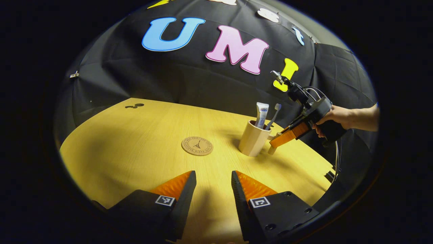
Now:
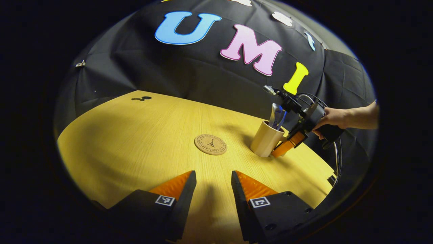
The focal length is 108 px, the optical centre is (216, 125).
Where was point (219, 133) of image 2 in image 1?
[206, 135]
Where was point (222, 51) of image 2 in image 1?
[207, 54]
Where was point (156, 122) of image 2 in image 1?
[147, 128]
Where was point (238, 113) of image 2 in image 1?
[229, 114]
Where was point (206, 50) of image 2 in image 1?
[192, 54]
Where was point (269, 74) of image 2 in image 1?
[257, 72]
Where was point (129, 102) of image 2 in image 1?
[123, 110]
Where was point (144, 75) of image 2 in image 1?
[136, 83]
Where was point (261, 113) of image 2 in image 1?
[253, 112]
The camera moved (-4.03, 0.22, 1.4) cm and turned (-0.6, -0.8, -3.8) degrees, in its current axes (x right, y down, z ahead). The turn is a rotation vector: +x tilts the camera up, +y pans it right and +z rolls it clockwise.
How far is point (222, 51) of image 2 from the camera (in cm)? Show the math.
Same point in image 1: (207, 54)
Lens distortion: too large to triangulate
Depth ≈ 43.6 cm
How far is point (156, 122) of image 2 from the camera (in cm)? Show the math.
Same point in image 1: (147, 128)
Lens distortion: too large to triangulate
Depth ≈ 29.5 cm
